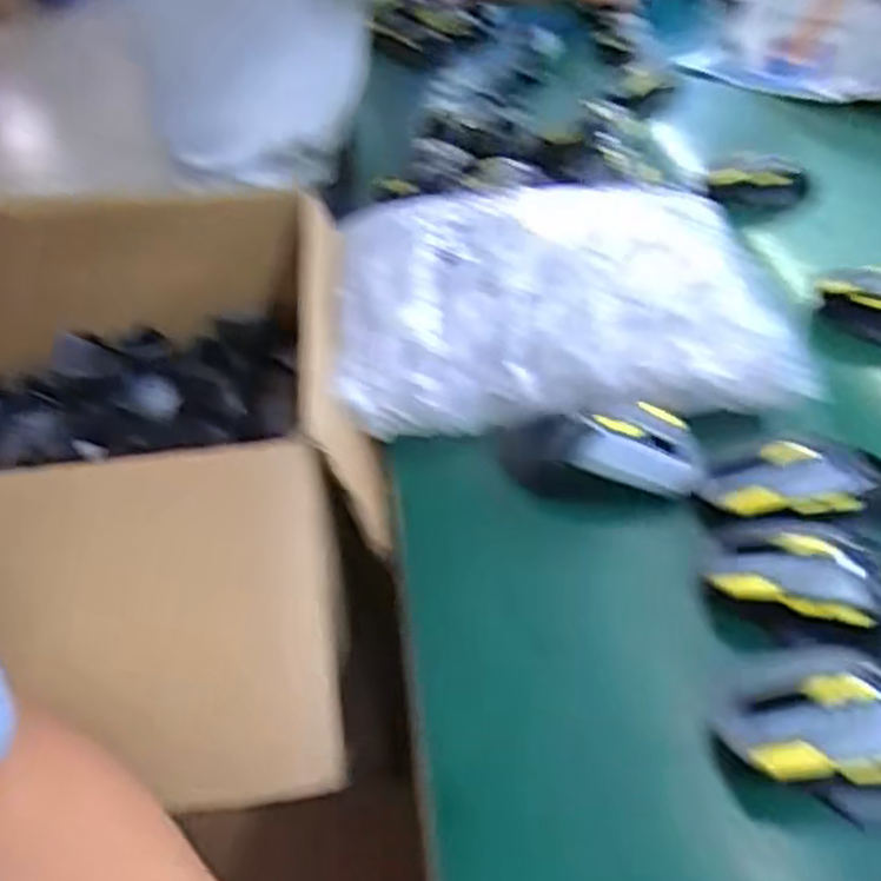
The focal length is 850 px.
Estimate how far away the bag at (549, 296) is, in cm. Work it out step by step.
Opposite edges: (336, 384), (809, 347)
Real span ≈ 34.0 cm
Apparent span = √((809 - 336)² + (384 - 347)²) = 474 px
Depth = focal length · real span / apparent span = 850 · 34.0 / 474 = 61.0 cm
